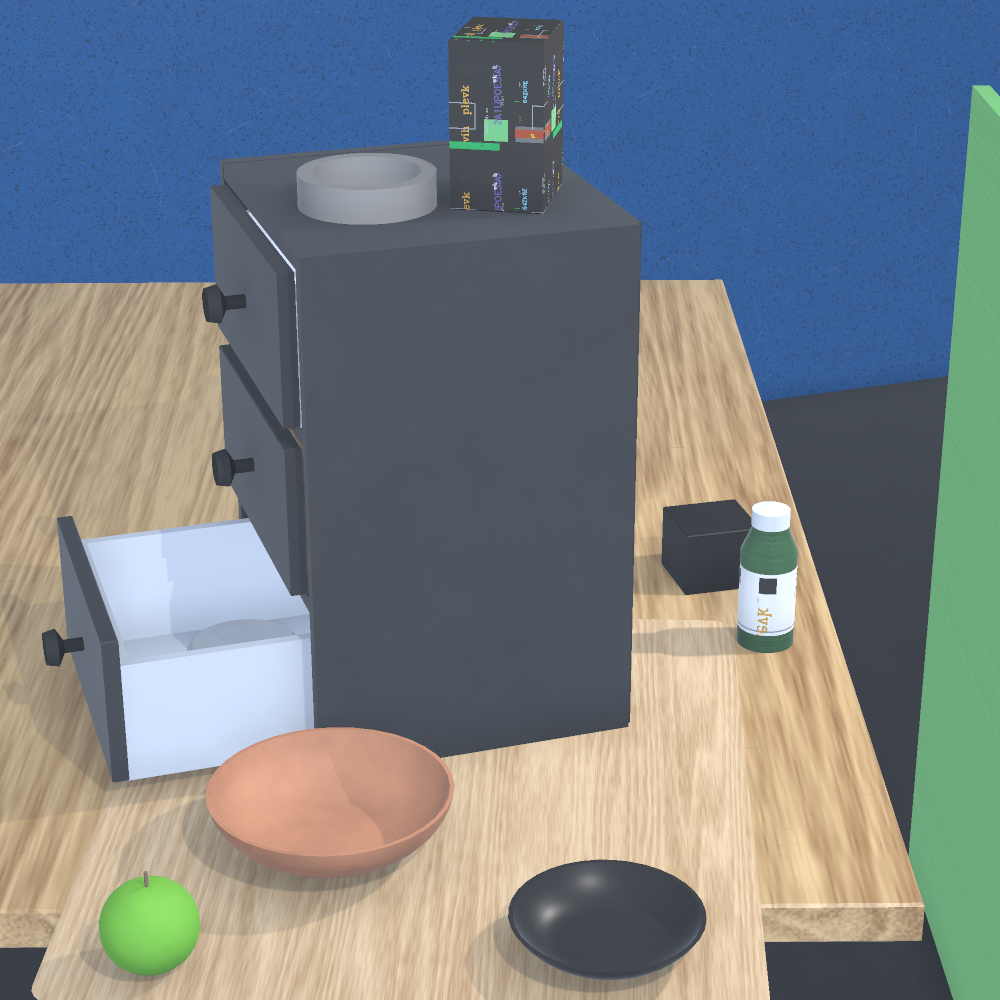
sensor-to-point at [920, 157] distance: 4.43 m
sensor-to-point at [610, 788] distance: 1.58 m
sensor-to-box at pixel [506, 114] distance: 1.50 m
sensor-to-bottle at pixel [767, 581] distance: 1.74 m
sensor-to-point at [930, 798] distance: 2.82 m
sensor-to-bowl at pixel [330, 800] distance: 1.55 m
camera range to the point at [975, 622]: 2.56 m
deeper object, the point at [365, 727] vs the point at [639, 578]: the point at [639, 578]
